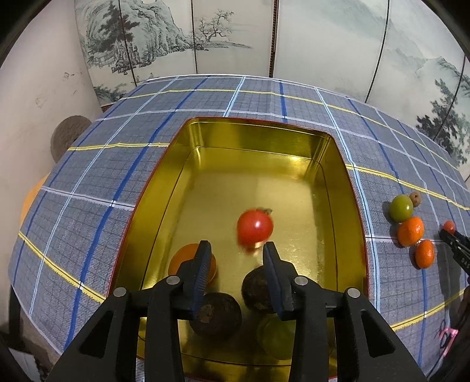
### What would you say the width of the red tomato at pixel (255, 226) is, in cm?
About 3.1cm across.

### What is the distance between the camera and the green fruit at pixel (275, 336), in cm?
9.1cm or so.

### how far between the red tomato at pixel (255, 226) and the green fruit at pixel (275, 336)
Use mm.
It comes to 87mm.

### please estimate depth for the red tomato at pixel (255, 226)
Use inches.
About 5.6in.

